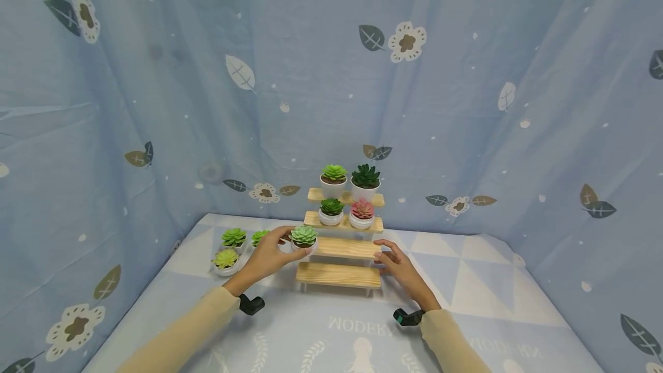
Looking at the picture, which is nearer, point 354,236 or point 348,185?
point 348,185

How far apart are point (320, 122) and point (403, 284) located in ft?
1.514

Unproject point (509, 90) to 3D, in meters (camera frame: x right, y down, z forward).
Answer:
(0.415, -0.253, 0.578)

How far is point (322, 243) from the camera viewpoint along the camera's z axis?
625 millimetres

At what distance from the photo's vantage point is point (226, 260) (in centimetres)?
59.9

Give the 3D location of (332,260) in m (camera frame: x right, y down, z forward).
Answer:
(-0.005, 0.229, 0.690)

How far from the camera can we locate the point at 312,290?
603 millimetres

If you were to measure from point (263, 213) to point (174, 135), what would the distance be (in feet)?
1.159

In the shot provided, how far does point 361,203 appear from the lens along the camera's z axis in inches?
23.15

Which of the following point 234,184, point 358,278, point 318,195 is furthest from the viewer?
point 234,184

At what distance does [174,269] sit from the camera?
625 millimetres

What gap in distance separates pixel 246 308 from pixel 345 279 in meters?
0.222

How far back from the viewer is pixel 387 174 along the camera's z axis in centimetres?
72.0

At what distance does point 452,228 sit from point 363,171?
1.600 feet

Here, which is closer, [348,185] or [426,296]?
[426,296]

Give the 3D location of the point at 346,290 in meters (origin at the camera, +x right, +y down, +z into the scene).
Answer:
(0.031, 0.288, 0.612)

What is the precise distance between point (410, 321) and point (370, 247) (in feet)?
0.617

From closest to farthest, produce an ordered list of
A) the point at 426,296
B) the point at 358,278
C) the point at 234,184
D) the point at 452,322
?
the point at 452,322
the point at 426,296
the point at 358,278
the point at 234,184

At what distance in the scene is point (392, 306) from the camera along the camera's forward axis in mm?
591

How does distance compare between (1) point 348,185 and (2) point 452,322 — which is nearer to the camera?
(2) point 452,322

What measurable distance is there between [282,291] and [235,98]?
523 mm

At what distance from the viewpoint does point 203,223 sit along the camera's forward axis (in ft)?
2.508

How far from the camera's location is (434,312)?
1.580 feet
